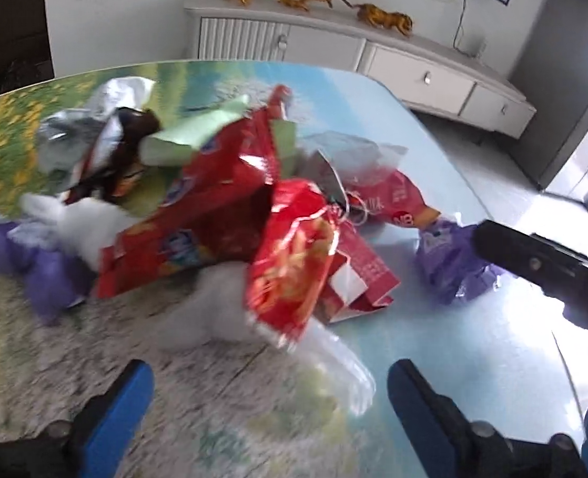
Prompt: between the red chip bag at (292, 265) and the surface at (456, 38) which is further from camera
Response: the surface at (456, 38)

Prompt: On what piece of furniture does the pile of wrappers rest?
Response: The pile of wrappers rests on a table.

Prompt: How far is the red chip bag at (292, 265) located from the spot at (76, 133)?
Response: 16.1 cm

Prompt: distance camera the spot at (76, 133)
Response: 16.2 cm

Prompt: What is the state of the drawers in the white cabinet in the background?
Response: Shut

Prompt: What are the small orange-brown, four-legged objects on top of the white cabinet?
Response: Animal figurines

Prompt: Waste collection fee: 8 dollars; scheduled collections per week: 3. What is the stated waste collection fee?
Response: The stated waste collection fee is 8 dollars.

